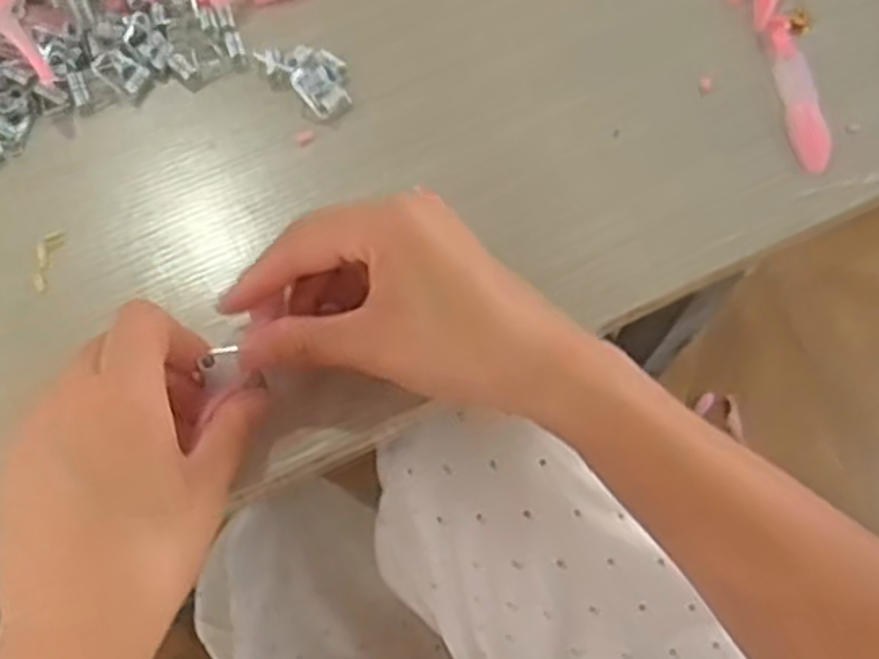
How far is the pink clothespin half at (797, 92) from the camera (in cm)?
39.4
